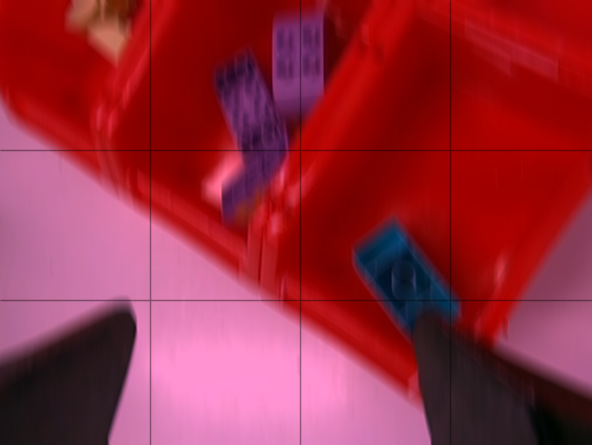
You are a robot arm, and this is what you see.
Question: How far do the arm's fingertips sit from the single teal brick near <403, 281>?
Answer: The single teal brick near <403, 281> sits 15.6 cm from the gripper's fingertips.

